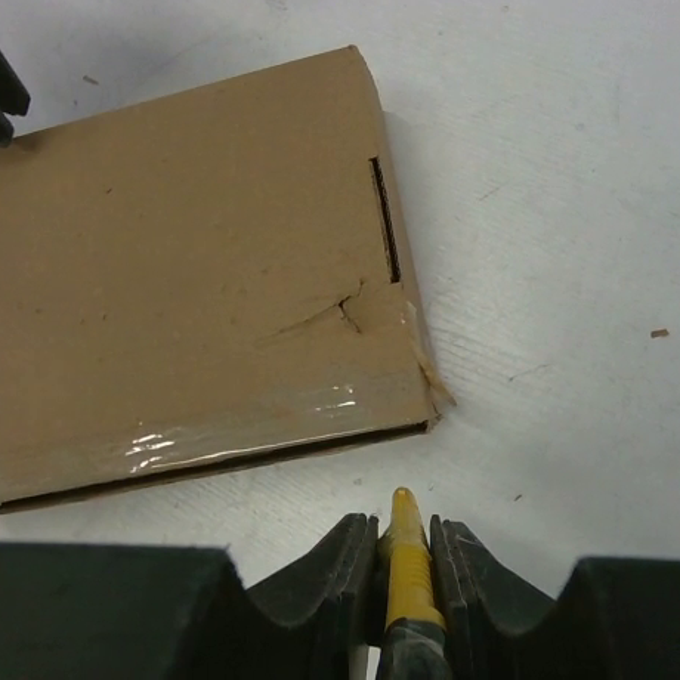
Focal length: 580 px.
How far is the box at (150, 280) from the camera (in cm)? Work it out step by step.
Real size ~ 17.2 cm
Endpoints: (112, 113), (194, 470)
Size in pixels = sqrt((194 - 112)**2 + (470 - 113)**2) = 366 px
Depth = focal length * real size / size in pixels = 580 * 17.2 / 366 = 27.3 cm
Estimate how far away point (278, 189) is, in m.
0.26
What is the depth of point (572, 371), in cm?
28.7
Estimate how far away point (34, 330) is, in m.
0.27
